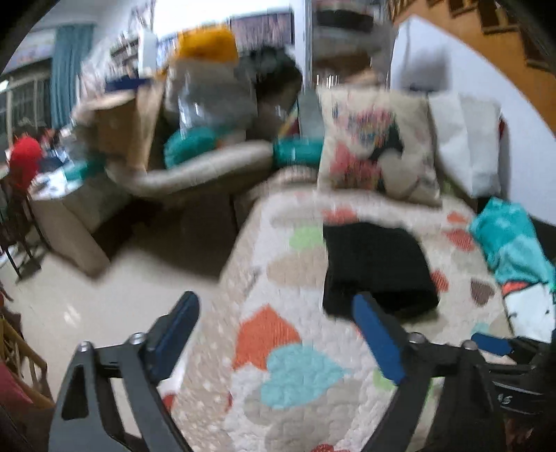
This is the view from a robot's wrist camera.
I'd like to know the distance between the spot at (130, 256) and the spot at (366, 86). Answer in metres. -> roughly 1.356 m
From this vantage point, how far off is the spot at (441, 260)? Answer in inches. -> roughly 13.4 in
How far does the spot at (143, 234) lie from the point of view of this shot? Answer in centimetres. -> roughly 101.3 cm
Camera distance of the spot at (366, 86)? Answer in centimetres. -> roughly 69.6 cm
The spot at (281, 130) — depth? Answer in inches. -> roughly 32.1 in
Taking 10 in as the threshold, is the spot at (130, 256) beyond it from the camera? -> yep
